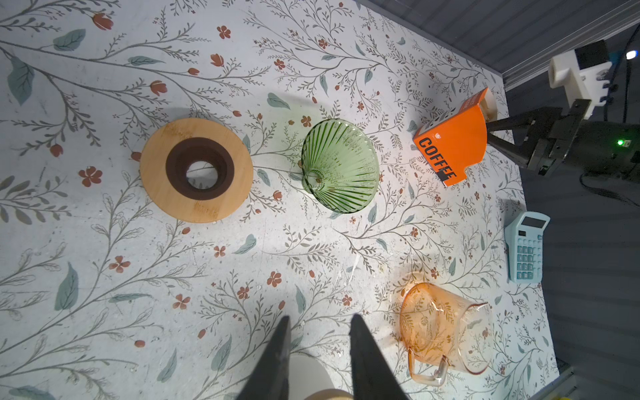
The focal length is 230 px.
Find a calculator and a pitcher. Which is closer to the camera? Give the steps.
Calculator: at (523, 232), depth ≈ 49.2 cm
Pitcher: at (445, 324), depth ≈ 30.2 cm
Compare the depths: 30.2 < 49.2
Answer: pitcher
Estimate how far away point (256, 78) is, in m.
0.29
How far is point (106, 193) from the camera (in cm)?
20.8
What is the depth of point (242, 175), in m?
0.24
